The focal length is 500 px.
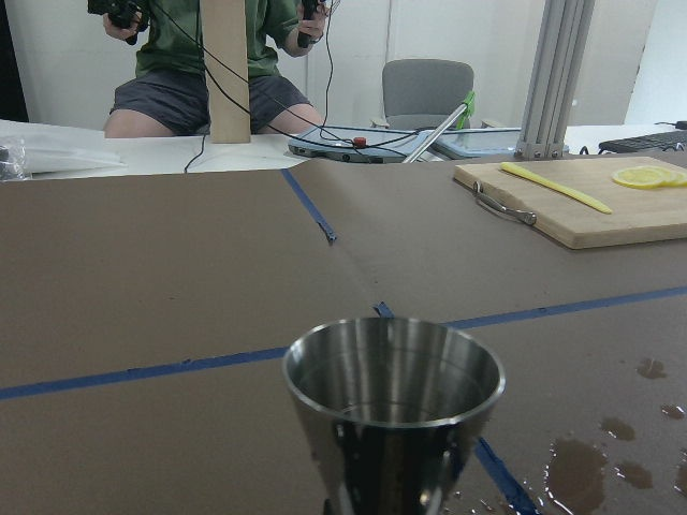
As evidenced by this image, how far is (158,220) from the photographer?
0.495 m

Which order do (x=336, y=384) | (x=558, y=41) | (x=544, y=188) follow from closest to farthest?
(x=336, y=384)
(x=544, y=188)
(x=558, y=41)

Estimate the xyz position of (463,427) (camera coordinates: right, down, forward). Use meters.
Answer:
(0.035, 0.049, 0.145)

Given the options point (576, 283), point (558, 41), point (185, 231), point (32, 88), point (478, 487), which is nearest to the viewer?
point (478, 487)

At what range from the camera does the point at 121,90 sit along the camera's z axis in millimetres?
1396

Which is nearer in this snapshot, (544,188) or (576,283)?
(576,283)

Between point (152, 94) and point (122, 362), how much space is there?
127.1 cm

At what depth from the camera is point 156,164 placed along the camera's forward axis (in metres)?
1.037

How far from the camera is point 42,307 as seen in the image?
0.346 m

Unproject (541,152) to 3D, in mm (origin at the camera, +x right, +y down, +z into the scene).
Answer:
(289, -157, 730)

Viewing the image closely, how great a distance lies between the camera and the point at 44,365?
29.0 centimetres

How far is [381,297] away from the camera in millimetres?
375

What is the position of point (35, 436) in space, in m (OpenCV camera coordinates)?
(-0.150, 0.086, 0.242)

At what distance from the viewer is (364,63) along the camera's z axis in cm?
257.5

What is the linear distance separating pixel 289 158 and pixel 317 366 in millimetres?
992

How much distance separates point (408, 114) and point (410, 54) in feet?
1.525

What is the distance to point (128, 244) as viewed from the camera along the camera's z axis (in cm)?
44.4

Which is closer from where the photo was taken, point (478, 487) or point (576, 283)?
point (478, 487)

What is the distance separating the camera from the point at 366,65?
2581 millimetres

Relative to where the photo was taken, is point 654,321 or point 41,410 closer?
point 41,410

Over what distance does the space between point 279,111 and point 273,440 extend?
132.5cm

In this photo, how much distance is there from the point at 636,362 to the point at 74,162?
3.241 feet

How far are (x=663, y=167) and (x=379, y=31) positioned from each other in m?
2.134
